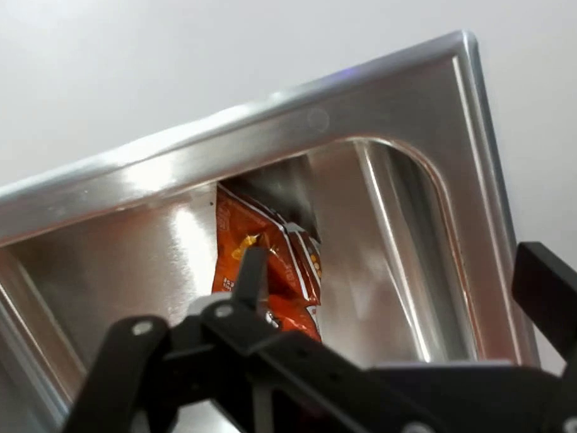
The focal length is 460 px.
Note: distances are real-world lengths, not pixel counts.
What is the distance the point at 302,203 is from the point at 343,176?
0.128 ft

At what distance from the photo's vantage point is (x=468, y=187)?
24.4 cm

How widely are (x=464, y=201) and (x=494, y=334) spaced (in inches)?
3.46

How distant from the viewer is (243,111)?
248 mm

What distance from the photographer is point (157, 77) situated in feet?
0.822

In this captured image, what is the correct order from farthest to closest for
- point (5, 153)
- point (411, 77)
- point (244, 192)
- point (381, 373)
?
point (244, 192), point (5, 153), point (411, 77), point (381, 373)

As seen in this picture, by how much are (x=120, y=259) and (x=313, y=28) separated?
26.6 cm

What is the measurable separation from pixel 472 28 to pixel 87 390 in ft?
0.728

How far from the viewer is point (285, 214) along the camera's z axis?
36.2cm

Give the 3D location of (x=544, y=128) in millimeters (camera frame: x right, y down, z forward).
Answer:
(131, -45, 233)

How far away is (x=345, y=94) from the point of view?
235 mm

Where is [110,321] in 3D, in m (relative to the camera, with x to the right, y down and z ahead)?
(-0.162, 0.096, 0.426)

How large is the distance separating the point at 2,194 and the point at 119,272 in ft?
0.473

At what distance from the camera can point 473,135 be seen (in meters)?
0.234

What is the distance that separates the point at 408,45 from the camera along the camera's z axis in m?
0.228

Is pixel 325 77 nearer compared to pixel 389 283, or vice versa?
pixel 325 77

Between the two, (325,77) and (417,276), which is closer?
(325,77)

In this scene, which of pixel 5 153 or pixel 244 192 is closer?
pixel 5 153

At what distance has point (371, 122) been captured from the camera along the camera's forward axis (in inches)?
9.42

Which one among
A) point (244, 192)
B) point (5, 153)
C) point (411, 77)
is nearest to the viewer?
point (411, 77)

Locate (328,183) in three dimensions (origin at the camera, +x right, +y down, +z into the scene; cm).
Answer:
(3.0, -2.4, 34.5)

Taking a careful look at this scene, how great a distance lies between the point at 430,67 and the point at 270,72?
80 mm

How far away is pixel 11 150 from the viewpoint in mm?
277
